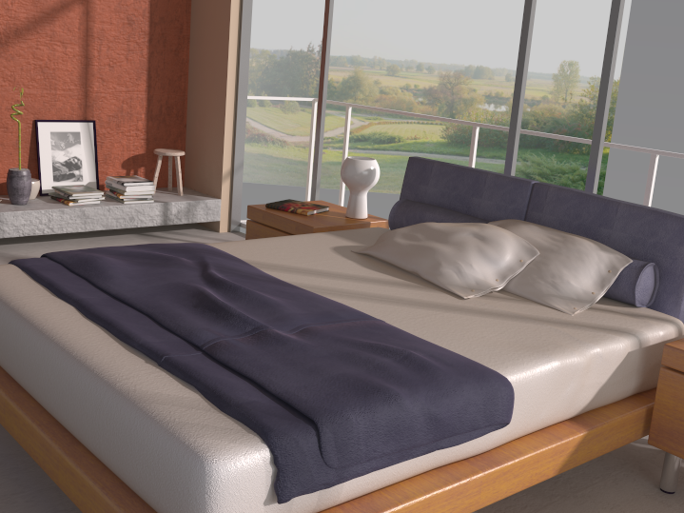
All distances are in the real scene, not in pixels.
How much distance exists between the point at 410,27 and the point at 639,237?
66.0ft

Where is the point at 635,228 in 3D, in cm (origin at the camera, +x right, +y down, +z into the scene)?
(125, -12, 358)

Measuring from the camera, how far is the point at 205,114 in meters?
6.71

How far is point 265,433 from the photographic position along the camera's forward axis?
205 cm

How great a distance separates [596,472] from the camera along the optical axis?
324cm

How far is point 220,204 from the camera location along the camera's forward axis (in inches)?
262

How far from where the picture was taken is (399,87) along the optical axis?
909 inches

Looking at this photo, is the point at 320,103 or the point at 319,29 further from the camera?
the point at 319,29

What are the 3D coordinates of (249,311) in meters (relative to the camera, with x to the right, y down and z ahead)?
(-0.31, 0.19, 2.87)

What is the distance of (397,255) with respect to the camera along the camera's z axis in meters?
3.72

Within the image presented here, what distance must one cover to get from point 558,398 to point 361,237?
5.64 ft

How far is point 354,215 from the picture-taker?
15.7ft

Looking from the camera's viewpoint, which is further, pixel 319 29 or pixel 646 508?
pixel 319 29

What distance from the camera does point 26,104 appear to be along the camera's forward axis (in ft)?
19.9

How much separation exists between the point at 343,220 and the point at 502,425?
2.31 m

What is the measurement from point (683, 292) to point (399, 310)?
1.21 m

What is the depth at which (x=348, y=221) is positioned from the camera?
4.71m

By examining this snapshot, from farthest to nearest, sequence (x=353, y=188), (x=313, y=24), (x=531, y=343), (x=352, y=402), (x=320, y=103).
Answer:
(x=313, y=24) → (x=320, y=103) → (x=353, y=188) → (x=531, y=343) → (x=352, y=402)

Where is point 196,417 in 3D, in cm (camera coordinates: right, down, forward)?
(-36, 40, 213)

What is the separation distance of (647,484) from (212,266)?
1857 mm

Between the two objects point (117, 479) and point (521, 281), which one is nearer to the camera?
point (117, 479)

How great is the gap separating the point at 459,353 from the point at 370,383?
1.67 feet

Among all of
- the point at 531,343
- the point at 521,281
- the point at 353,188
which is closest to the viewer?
the point at 531,343
